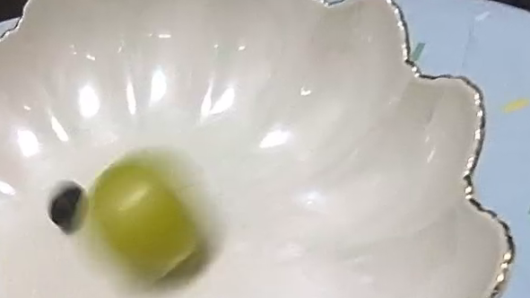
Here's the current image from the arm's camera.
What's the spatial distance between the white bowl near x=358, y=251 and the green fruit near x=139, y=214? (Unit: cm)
Roughly 8.7 cm.

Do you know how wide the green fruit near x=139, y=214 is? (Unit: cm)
Roughly 3.6 cm.

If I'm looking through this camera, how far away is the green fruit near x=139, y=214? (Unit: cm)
Roughly 20.1 cm.

